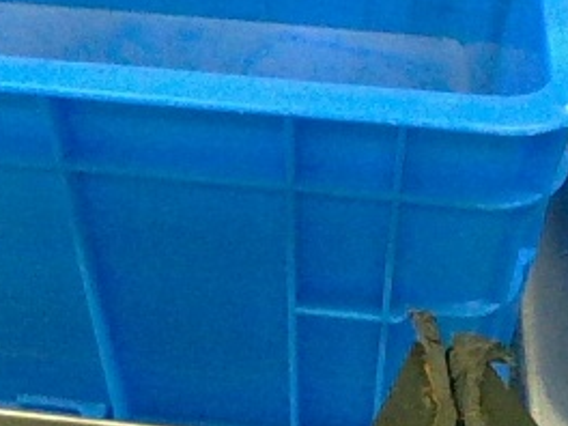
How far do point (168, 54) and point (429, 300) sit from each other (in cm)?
32.1

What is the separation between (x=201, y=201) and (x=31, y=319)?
3.39 inches

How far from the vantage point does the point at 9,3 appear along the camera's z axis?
1.890 ft

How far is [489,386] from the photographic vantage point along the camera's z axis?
0.088m

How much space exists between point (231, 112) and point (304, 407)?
12.9cm

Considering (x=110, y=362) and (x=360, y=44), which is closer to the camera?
(x=110, y=362)

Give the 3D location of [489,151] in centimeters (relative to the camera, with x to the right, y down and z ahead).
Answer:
(5.4, -1.6, 21.9)

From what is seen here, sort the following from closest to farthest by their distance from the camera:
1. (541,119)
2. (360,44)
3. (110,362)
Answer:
(541,119), (110,362), (360,44)

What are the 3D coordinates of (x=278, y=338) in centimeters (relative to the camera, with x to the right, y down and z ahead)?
(-0.1, 4.1, 28.1)

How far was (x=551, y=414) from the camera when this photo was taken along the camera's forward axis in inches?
12.41

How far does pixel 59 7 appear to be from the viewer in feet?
1.879

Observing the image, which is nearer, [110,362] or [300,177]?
[300,177]

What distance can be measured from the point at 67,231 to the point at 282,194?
0.225 ft

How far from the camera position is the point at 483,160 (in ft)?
0.728

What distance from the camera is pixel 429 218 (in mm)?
238

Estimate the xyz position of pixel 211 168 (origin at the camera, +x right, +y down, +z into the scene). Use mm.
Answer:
(-19, -12, 237)

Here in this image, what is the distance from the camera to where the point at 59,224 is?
261 mm

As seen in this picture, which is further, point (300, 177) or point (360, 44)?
point (360, 44)

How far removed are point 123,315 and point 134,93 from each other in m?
0.092

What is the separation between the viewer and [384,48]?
0.534 metres

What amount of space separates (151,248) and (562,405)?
16.7 cm

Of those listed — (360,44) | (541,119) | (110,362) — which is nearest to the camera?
(541,119)

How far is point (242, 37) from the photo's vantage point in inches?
21.46
